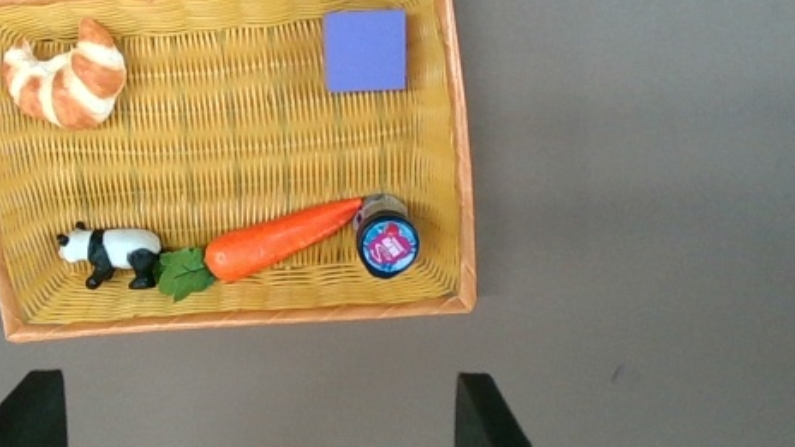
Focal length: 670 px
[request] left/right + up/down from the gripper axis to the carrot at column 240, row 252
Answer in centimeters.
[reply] left by 4.2 / down by 4.9
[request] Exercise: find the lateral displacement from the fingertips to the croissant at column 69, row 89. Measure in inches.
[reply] left by 7.0
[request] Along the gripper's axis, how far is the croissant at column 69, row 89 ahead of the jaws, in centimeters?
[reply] 37.6
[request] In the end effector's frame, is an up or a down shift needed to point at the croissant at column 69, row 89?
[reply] up
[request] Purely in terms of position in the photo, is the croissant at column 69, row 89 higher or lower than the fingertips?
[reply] Higher
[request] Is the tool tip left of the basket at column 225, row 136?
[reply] No
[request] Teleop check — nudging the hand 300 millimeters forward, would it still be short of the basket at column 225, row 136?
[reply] Yes
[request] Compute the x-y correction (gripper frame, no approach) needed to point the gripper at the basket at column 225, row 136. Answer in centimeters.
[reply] left by 5.7 / up by 4.8
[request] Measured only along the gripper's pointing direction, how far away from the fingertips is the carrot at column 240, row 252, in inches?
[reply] 15.4
